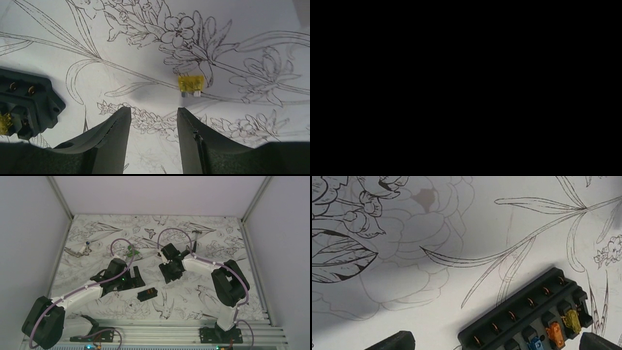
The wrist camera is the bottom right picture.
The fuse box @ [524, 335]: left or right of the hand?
right
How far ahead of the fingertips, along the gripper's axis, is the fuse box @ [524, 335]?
approx. 2.3 centimetres
